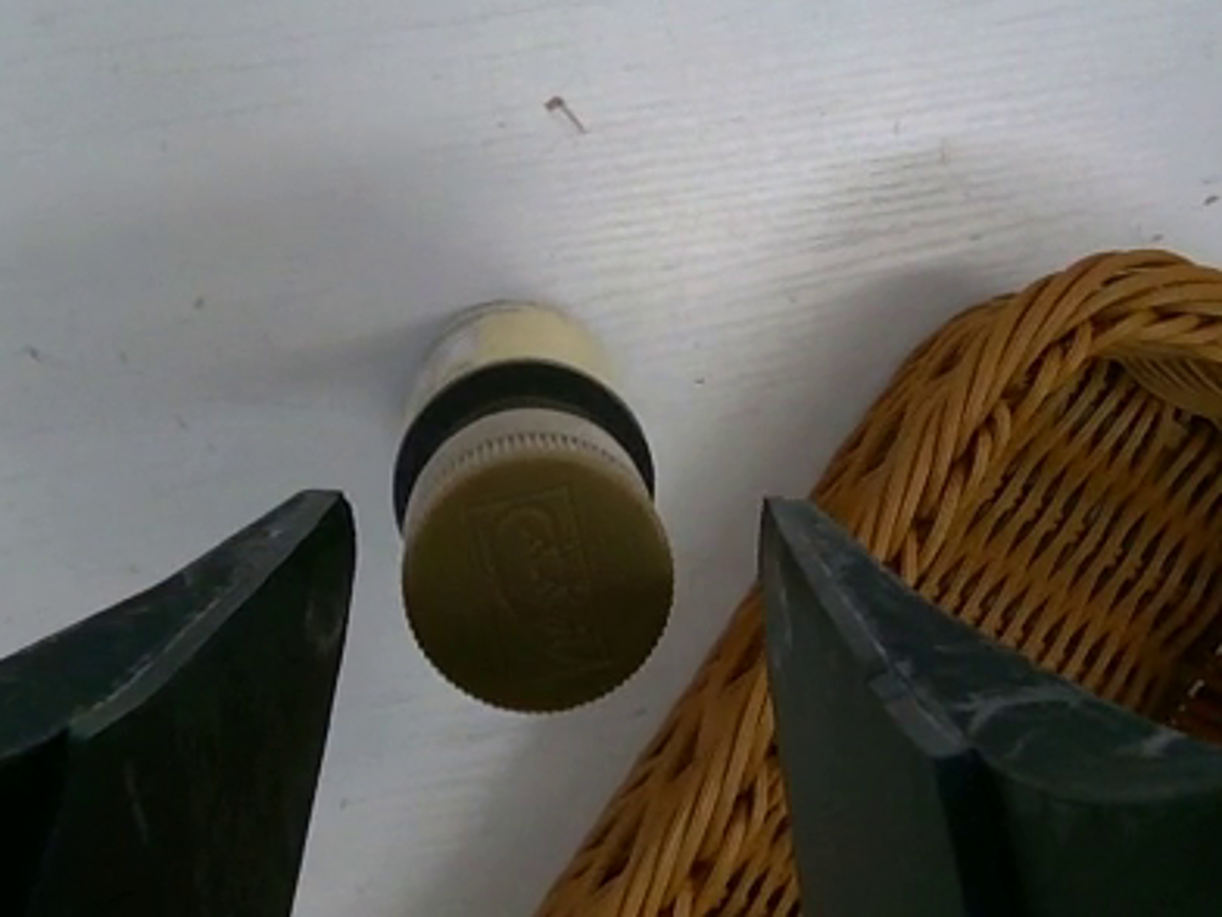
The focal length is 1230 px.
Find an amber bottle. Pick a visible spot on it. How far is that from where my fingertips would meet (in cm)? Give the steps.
Where the fingertips would meet: pixel (549, 524), depth ≈ 14.9 cm
Amber bottle: pixel (531, 587), depth ≈ 12.4 cm
Forward = object depth − fingertip depth = 12.4 − 14.9 = -2.5 cm
Right of the fingertips ≈ -0.1 cm
Down from the fingertips ≈ 0.4 cm
Straight-line distance = √(forward² + right² + down²) = √((-2.5)² + (-0.1)² + 0.4²) = 2.5 cm
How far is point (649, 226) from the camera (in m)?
0.273
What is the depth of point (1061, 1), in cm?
27.5
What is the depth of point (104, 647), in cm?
9.5
